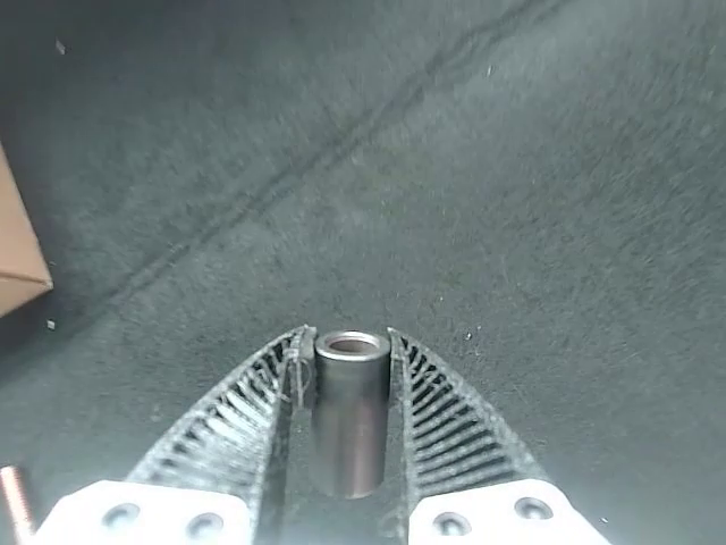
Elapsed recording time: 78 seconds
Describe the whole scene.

A gripper with two dark ribbed fingers and white mounts holds a dark metallic hollow cylinder over a dark grey, fabric-like surface. The corner of a brown, cardboard-like object shows at the left edge, and a copper-coloured rod-like item is partly visible at the lower left. Small pale specks and a long dark crease or line mark the surface.

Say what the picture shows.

The picture shows a two-fingered gripper holding a dark, hollow metallic cylinder above a dark grey surface.

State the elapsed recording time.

The elapsed recording time is 78 seconds.

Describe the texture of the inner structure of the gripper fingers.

The fingers have a row of thin, dark ribs with open gaps between them.

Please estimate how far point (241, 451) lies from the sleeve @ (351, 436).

3.8 cm.

